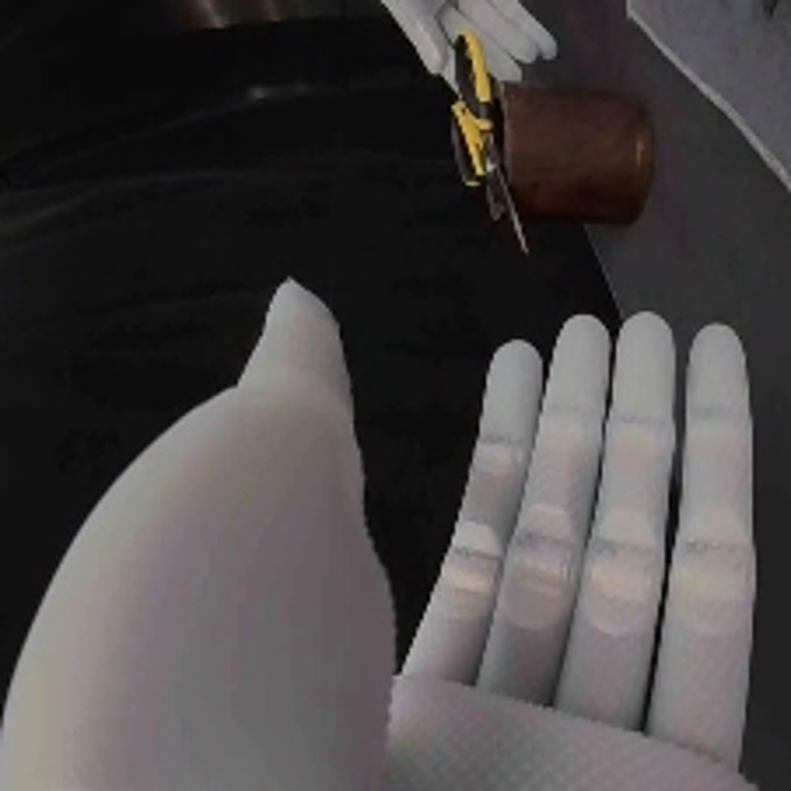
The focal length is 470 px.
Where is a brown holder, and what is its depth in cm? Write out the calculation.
Pixel: (572, 155)
Edge pixels: (577, 92), (577, 222)
Size in pixels = 222 - 92 = 130 px
Real size ~ 7.6 cm
Depth = focal length * real size / size in pixels = 470 * 7.6 / 130 = 27.5 cm
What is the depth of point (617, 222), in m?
0.32
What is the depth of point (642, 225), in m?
0.31
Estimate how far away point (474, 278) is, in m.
0.87
